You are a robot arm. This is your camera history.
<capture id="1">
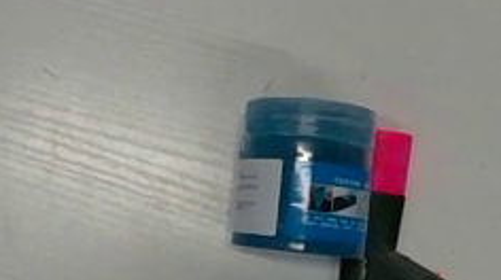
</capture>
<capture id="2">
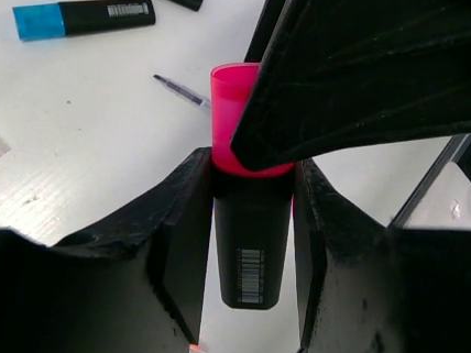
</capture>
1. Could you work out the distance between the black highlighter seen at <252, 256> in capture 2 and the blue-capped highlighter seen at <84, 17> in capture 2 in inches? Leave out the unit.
10.3
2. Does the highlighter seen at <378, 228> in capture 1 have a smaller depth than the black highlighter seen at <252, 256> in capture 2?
nope
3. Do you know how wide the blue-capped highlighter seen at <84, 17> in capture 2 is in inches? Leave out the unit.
1.0
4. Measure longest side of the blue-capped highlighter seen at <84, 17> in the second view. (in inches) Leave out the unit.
4.0
